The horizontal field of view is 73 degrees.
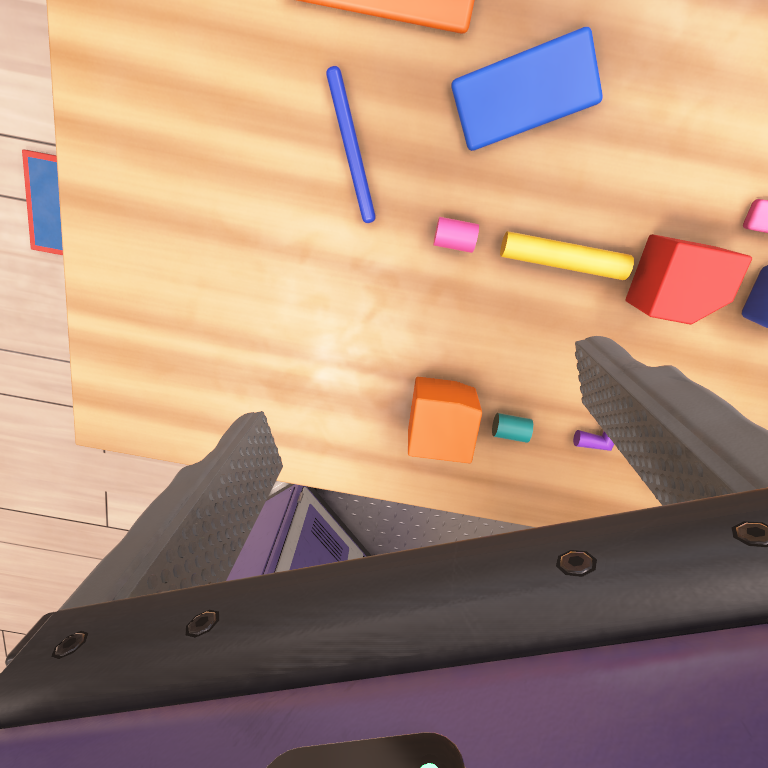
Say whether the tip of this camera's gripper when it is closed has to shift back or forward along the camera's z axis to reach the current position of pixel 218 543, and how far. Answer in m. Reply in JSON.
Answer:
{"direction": "back", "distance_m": 0.047}

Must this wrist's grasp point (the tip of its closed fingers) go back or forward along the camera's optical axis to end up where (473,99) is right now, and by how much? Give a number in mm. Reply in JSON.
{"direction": "forward", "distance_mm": 150}

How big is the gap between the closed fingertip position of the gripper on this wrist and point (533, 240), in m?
0.226

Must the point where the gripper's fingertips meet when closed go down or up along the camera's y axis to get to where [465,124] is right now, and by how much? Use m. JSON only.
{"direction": "up", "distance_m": 0.179}

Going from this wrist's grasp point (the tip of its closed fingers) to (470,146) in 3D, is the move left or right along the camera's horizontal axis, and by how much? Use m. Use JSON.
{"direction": "right", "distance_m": 0.045}

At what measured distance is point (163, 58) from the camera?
342 millimetres

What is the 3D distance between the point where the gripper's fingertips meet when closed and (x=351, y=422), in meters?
0.259

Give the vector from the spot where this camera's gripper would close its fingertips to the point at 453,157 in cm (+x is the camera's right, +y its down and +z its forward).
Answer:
(3.5, -16.4, 17.1)

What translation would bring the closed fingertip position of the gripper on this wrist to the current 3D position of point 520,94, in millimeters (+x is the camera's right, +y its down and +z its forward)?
(75, -194, 147)

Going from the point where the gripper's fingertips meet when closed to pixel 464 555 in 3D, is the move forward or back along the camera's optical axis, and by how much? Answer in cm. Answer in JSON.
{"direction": "back", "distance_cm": 11.5}

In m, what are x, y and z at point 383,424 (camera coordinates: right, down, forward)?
(0.000, 0.034, 0.439)

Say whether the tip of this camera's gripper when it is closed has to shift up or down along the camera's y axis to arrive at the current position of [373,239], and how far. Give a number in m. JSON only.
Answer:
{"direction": "up", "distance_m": 0.114}

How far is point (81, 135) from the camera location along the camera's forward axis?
0.362 m

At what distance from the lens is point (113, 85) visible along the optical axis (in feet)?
1.146

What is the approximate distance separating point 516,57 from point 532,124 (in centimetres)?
4.0

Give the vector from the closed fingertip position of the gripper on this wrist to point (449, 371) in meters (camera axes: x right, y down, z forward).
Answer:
(0.040, -0.018, 0.232)

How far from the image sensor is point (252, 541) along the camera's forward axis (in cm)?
106.7

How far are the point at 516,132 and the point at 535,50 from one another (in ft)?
0.153

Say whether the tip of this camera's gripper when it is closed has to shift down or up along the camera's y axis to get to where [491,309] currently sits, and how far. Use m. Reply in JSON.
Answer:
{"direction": "up", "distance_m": 0.065}

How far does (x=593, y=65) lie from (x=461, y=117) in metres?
0.085
